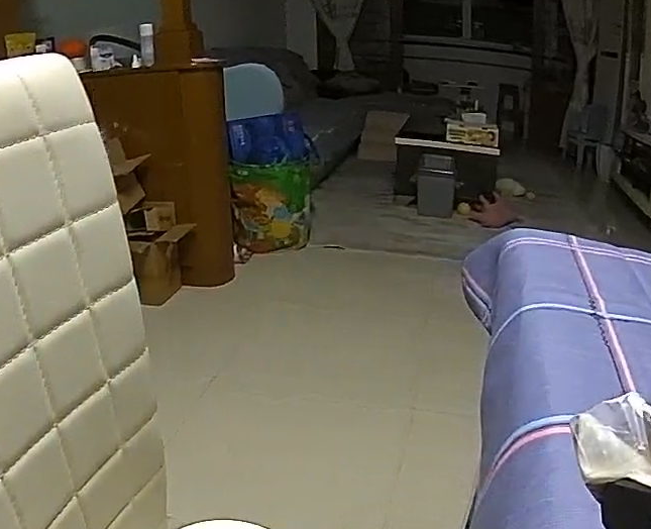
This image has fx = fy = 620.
[request] how far away is the surface at (55, 412) from the camera in this shot
Measure in metres.
[reply] 0.39 m
[request] Compare the depth of the surface at (390, 31) and the surface at (85, 22). Which is farther?
[reply] The surface at (390, 31)
[request] What depth does the camera see the surface at (540, 53) at? Measure in metres.
[reply] 5.58 m
[request] Find which of the surface at (640, 95) and the surface at (266, 286) lies farther from the camera.
[reply] The surface at (640, 95)
[request] Could you tell me how far apart the surface at (622, 2) and the surface at (55, 412) really are? Measure in metres.
[reply] 6.01 m
[request] What distance is the surface at (622, 2) from the camera at? Measure in metres.
[reply] 4.92 m
[request] In the actual world, the surface at (390, 31) is how far from the surface at (266, 286)? Measure in metres.
[reply] 4.26 m
[request] How far would I have to move to get from the surface at (640, 95) to the surface at (540, 53) in a straight line? Measure in metres.
[reply] 1.39 m
